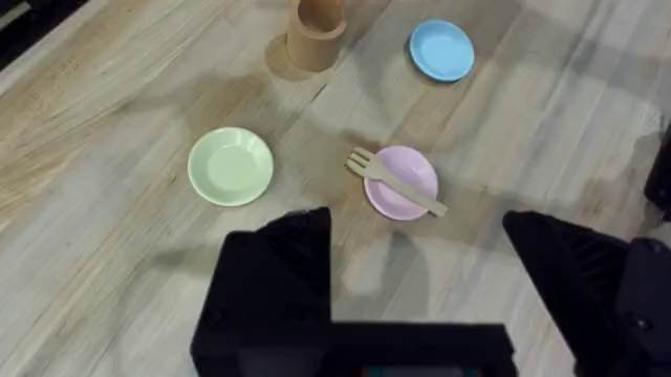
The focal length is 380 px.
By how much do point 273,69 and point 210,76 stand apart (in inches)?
2.58

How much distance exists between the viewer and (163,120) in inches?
14.75

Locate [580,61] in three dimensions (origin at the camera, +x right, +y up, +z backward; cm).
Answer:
(32.0, 16.9, -49.3)

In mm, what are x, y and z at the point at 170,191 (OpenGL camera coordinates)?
(-153, 1, -360)

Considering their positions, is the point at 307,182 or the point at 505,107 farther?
the point at 505,107

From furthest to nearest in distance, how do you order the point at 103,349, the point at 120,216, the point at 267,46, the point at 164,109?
the point at 267,46 > the point at 164,109 > the point at 120,216 > the point at 103,349

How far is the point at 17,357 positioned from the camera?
0.308 meters

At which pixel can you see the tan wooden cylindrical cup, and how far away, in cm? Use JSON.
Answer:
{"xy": [316, 37], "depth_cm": 36.1}

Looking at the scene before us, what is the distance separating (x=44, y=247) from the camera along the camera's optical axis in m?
0.330

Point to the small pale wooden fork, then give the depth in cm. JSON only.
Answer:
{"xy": [393, 182], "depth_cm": 38.5}

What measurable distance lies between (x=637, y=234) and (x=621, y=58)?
23.8 centimetres

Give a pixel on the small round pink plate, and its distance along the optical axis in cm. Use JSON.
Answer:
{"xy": [409, 165], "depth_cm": 40.3}

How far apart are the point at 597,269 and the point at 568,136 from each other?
1.315ft

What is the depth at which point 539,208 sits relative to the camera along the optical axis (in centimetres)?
42.8

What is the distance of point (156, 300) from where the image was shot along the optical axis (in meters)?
0.336

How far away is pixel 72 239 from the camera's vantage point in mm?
335

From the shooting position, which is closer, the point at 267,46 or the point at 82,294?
the point at 82,294

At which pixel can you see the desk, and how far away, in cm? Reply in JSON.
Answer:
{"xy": [106, 263], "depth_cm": 33.6}

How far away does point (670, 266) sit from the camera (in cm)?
11.8

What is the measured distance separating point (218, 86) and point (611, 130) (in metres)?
0.474

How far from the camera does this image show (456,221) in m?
0.406
